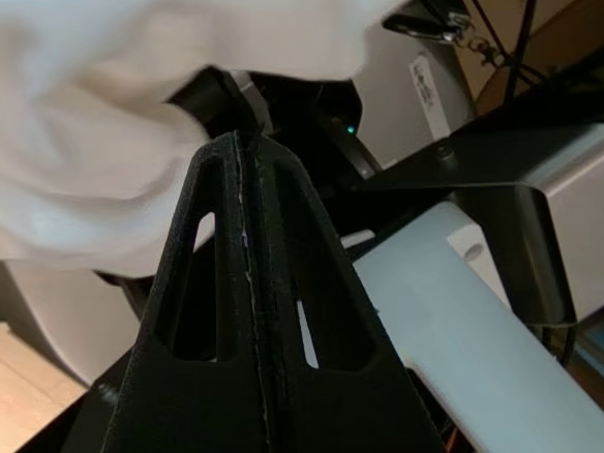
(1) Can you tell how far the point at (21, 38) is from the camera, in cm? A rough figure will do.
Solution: 14 cm.
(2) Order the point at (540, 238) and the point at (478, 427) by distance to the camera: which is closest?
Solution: The point at (478, 427).
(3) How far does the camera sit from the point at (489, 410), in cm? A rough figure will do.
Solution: 29 cm.
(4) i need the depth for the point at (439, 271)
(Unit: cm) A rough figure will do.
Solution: 33 cm.
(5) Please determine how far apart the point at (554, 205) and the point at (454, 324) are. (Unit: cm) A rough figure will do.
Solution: 9 cm.
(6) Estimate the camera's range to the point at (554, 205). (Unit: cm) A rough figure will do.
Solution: 36 cm.
